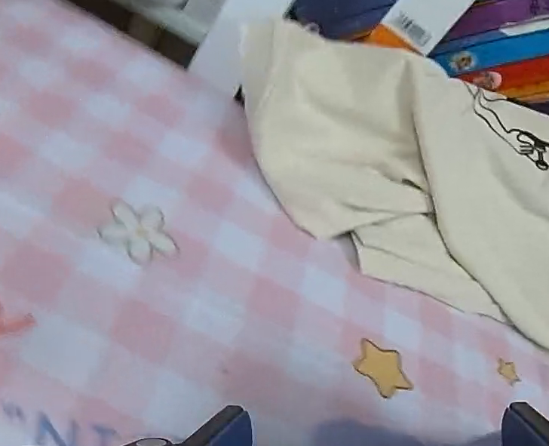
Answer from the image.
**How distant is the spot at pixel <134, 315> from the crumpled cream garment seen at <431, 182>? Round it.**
8 inches or so.

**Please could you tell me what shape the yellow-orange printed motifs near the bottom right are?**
They are shaped like five-pointed stars.

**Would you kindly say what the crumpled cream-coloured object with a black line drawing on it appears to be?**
It appears to be a piece of fabric, probably a garment such as a T-shirt.

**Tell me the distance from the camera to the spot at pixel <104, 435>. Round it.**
The depth is 7 inches.

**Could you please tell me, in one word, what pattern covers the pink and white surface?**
Checkered

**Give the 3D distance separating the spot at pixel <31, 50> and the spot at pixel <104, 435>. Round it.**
Straight line: 10 inches.

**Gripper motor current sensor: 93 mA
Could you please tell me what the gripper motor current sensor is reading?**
The gripper motor current sensor is reading 93 mA.

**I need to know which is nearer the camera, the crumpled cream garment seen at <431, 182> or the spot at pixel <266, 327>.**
The spot at pixel <266, 327> is nearer.

